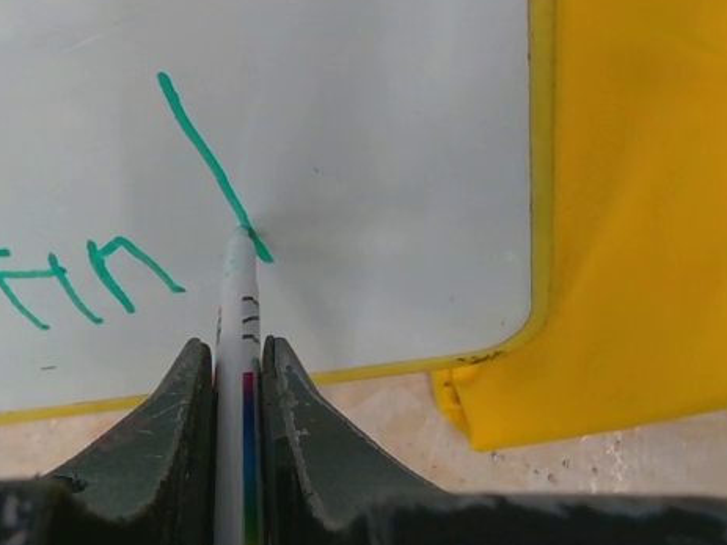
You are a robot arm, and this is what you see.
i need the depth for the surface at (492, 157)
7.5 in
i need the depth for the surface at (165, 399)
3.9 in
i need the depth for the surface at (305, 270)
8.5 in
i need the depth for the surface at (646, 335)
9.5 in
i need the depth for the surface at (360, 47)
6.5 in
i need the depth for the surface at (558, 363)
9.6 in
